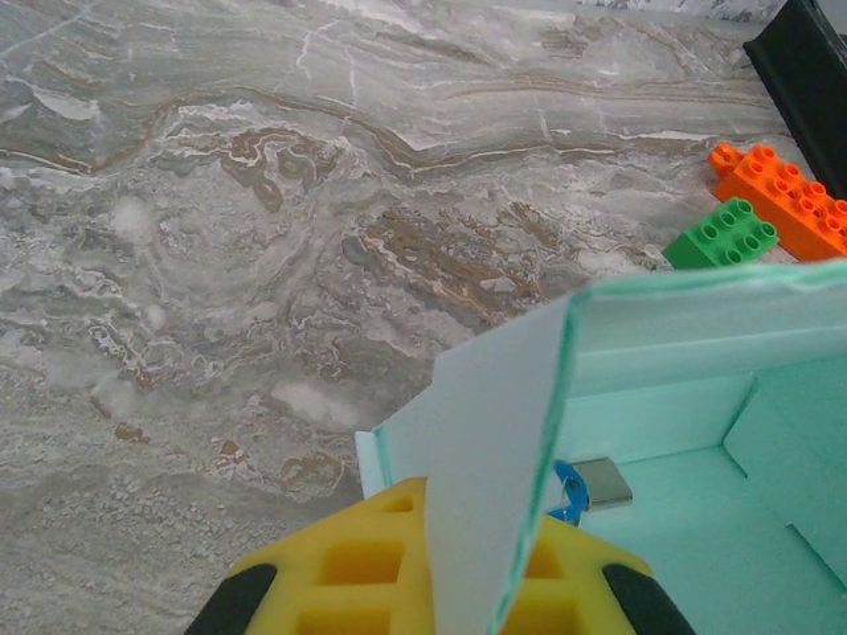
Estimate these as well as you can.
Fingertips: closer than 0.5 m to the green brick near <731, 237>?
yes
